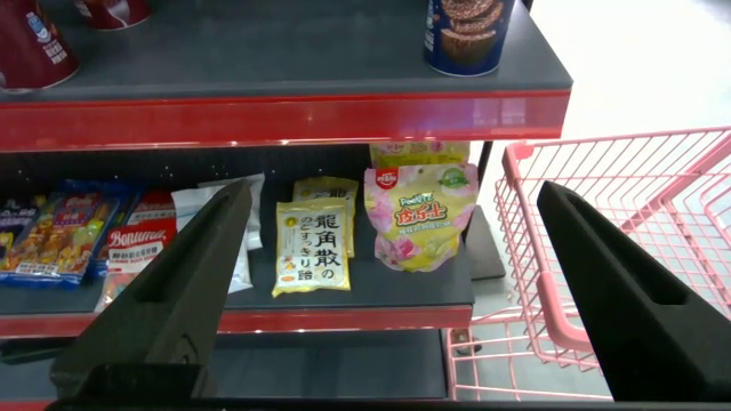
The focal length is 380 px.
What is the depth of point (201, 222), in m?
0.101
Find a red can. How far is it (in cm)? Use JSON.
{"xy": [39, 62], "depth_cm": 29.7}
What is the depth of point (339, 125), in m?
0.307
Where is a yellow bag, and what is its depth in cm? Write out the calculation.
Position in the image: (311, 220)
Endpoints: (307, 201), (311, 290)
Apparent size = √((311 − 307)² + (290 − 201)²) = 89 px
True size ≈ 17.1 cm
Distance = focal length × true size / apparent size = 380 × 17.1 / 89 = 73.0 cm
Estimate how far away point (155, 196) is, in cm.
75.8
